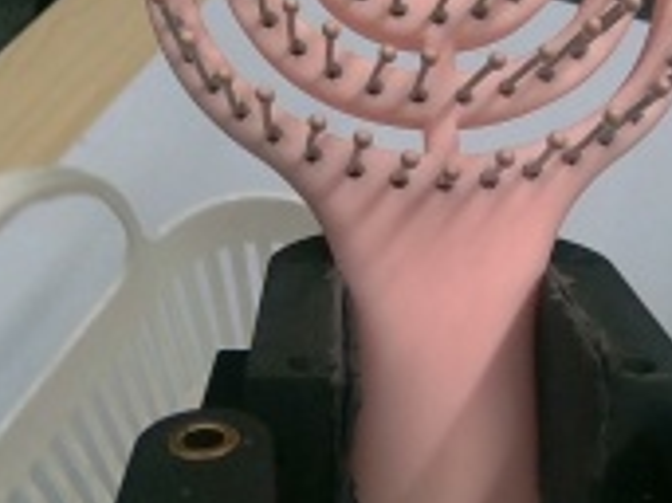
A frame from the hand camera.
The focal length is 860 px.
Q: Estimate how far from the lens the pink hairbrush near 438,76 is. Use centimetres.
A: 8.6 cm from the camera.
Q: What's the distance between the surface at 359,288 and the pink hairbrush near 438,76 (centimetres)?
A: Around 2.3 cm.
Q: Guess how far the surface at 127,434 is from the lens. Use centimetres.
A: It's roughly 24.6 cm from the lens.
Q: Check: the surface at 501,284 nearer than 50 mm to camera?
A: No.
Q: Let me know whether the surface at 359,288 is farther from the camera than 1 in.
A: Yes.
